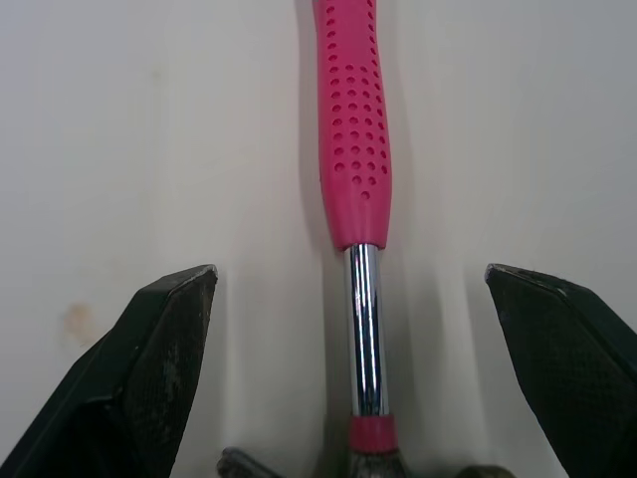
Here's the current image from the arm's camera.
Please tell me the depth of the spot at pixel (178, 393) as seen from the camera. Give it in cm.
approx. 7.3 cm

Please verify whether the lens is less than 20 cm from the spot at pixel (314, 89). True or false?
true

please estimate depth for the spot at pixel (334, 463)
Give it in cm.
approx. 10.2 cm

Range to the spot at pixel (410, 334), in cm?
approx. 11.4 cm

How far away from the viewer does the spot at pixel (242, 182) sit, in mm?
approx. 121 mm

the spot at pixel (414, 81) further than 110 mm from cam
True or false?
true

